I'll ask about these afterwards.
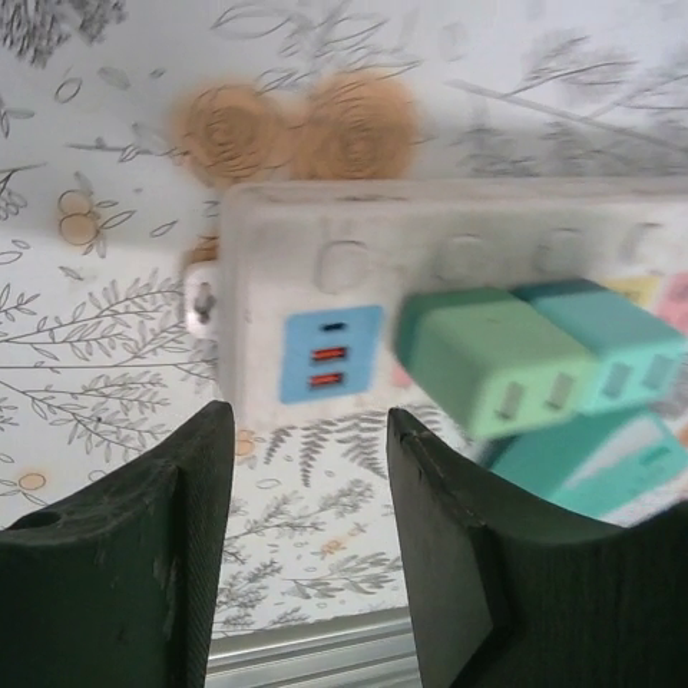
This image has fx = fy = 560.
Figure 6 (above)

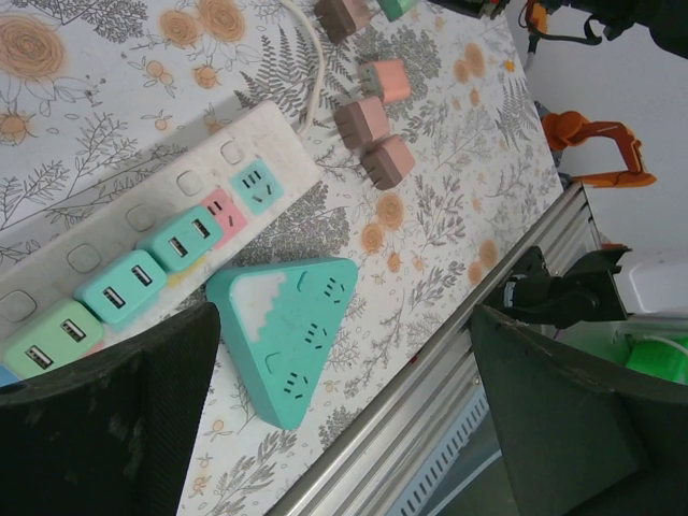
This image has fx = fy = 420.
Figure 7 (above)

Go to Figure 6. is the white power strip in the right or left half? Right.
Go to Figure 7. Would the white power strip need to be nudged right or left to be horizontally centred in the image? Right.
